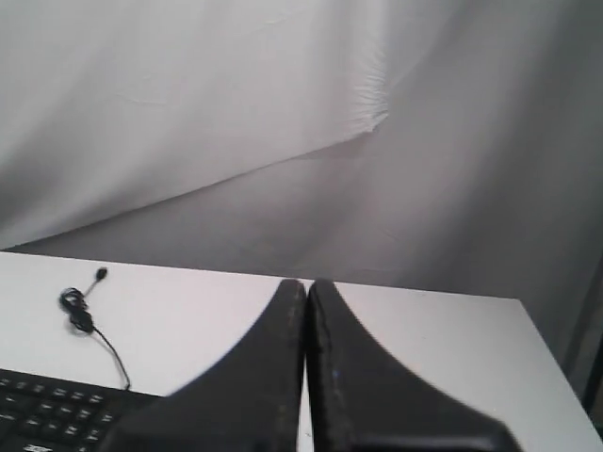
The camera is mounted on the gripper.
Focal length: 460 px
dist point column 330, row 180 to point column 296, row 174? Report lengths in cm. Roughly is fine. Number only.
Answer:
7
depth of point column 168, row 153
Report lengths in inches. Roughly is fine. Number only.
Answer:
36
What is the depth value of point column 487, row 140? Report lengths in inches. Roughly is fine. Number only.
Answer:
34
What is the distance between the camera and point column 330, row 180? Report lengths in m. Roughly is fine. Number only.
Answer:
0.92
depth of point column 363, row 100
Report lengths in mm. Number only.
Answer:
855
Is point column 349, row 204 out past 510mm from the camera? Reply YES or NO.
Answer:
YES
